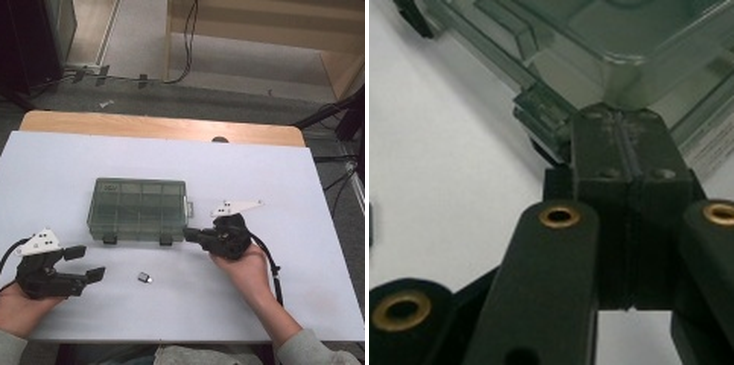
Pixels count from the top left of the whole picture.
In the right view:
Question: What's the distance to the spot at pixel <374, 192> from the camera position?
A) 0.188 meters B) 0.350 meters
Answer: A)

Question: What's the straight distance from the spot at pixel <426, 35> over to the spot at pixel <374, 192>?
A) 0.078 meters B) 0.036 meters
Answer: A)

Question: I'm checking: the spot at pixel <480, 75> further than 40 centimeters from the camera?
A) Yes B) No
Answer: B)

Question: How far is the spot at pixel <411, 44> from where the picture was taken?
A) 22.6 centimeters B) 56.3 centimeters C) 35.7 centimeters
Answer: A)

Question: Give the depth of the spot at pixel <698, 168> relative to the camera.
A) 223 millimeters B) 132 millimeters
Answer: B)

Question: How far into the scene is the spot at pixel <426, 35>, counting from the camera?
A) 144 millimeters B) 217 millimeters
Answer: B)

